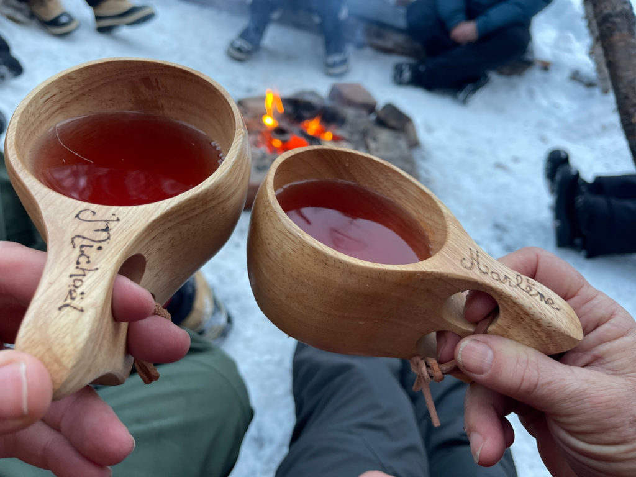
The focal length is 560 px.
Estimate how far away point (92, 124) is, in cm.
25.1
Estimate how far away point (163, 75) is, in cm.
25.1
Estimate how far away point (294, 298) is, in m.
0.23
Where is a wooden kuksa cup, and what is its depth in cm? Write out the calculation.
Position in the image: (119, 229)
Opposite edges: (60, 397), (167, 63)
Span in the image = sqrt((167 - 60)^2 + (397 - 63)^2) = 351 px
Physical span ≈ 13.0 cm
Distance from the camera = focal length * physical span / span in the image = 560 * 13.0 / 351 = 20.7 cm
